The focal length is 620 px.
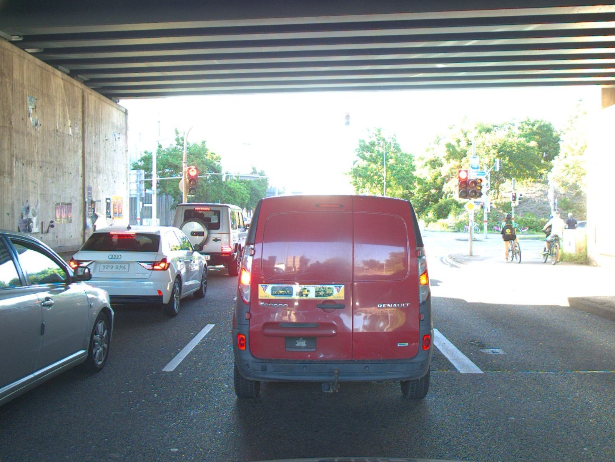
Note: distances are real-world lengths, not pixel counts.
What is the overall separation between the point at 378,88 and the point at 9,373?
15.7m

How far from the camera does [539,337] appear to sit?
8508 mm

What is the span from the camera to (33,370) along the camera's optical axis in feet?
16.2

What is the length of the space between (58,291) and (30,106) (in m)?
9.43

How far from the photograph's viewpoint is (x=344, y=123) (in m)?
26.1

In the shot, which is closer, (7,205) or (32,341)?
(32,341)

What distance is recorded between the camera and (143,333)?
877 cm

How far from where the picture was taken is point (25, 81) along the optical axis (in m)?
13.3

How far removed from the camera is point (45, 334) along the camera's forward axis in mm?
4897

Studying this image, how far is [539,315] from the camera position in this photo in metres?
10.5

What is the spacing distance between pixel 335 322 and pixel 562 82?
15495 millimetres

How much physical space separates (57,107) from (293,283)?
38.7 ft

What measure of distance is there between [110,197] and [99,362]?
13.0m

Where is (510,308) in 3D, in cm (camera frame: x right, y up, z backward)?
(375, -137, -1130)

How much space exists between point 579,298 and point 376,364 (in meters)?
8.26

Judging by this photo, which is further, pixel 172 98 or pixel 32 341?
pixel 172 98

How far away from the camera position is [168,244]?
1041 centimetres

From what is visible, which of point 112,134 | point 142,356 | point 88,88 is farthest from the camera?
point 112,134

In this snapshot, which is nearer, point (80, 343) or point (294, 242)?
point (294, 242)

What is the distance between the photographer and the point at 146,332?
8929mm

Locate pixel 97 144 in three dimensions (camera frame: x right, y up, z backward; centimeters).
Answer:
(-585, 230, -1756)

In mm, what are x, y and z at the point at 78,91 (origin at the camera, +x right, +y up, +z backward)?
(-5888, 3404, -16230)

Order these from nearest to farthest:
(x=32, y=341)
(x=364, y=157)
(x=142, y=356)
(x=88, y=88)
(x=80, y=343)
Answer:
(x=32, y=341) → (x=80, y=343) → (x=142, y=356) → (x=88, y=88) → (x=364, y=157)
